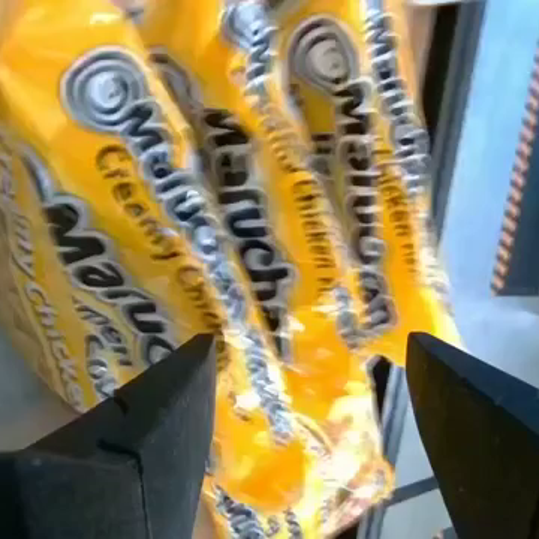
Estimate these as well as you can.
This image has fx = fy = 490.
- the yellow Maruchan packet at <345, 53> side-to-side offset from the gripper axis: 0.008 m to the right
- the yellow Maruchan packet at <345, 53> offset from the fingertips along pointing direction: 0.040 m
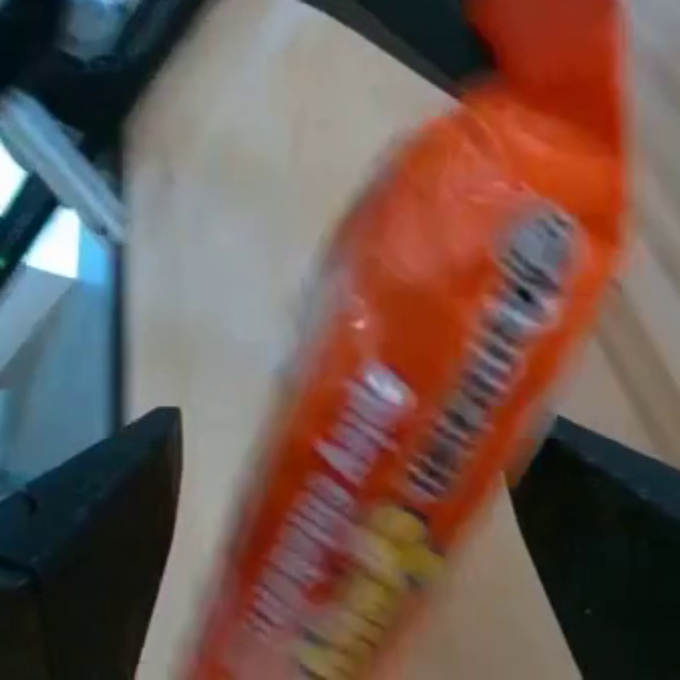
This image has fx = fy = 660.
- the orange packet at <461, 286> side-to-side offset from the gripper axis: 0.009 m to the right
